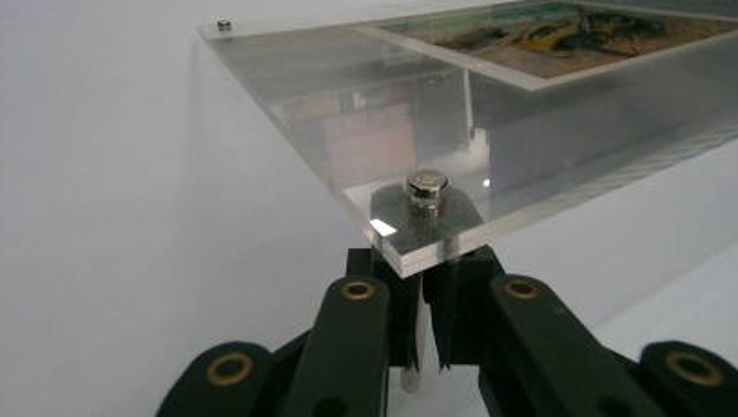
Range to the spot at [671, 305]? Looks like 0.146 m.
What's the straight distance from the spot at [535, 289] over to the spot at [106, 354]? They're about 0.124 m apart.
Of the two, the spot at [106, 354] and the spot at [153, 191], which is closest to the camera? The spot at [106, 354] is closer to the camera.
